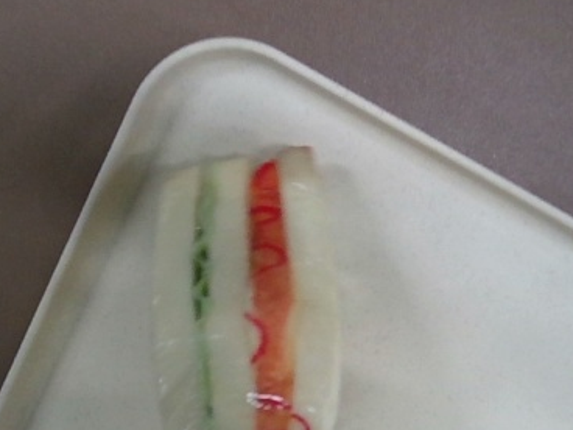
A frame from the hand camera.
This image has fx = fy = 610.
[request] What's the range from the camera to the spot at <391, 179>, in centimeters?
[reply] 19.9
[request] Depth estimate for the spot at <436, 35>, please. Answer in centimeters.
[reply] 19.3
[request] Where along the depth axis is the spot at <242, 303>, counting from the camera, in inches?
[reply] 5.8
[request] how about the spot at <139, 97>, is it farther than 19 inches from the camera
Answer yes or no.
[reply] no
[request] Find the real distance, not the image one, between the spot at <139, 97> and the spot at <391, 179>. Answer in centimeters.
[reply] 8.7
